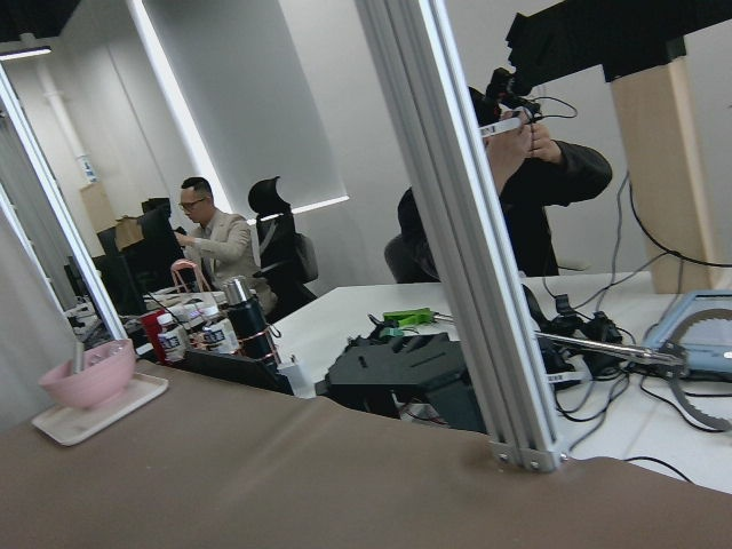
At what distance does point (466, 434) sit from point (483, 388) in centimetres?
11.5

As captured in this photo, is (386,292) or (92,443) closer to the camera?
(92,443)

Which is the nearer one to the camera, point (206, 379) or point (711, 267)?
point (711, 267)

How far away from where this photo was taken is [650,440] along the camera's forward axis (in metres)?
0.625

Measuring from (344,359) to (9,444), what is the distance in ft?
2.581

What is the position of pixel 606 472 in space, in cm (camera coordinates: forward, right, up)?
(45.6, 20.7, -17.3)

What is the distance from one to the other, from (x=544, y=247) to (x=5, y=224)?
1708 mm

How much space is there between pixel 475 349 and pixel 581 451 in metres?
0.283

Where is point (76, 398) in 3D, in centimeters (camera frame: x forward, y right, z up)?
(110.0, -60.7, -26.2)

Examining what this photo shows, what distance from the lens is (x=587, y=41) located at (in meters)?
0.884

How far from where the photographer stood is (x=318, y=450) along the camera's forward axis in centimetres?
66.8

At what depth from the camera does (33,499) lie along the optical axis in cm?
81.5

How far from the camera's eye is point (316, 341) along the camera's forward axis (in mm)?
1375

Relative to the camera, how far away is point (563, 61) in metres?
0.925

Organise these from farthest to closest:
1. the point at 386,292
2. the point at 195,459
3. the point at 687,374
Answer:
the point at 386,292 → the point at 195,459 → the point at 687,374

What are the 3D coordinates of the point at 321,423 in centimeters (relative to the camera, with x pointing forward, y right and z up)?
(72.4, -6.2, -20.7)

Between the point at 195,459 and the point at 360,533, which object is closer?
the point at 360,533

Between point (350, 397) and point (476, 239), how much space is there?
1.366 ft

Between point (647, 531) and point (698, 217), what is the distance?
656 mm

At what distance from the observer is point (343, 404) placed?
0.789m

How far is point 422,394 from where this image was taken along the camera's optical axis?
2.271ft

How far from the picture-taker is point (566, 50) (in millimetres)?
915

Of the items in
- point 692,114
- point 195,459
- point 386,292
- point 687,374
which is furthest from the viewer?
point 386,292
